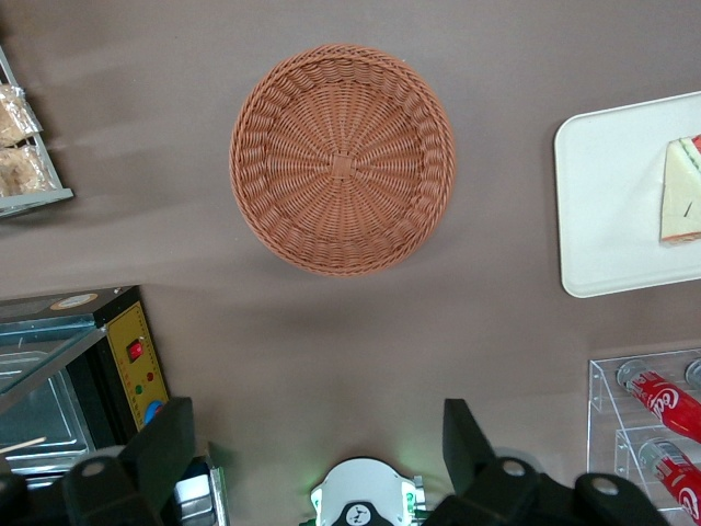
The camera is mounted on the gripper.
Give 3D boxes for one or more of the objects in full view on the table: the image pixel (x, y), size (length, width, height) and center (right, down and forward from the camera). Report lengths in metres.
round wicker basket: [342, 159], [0.283, 0.282, 0.061], [-0.010, -0.129, 0.577] m

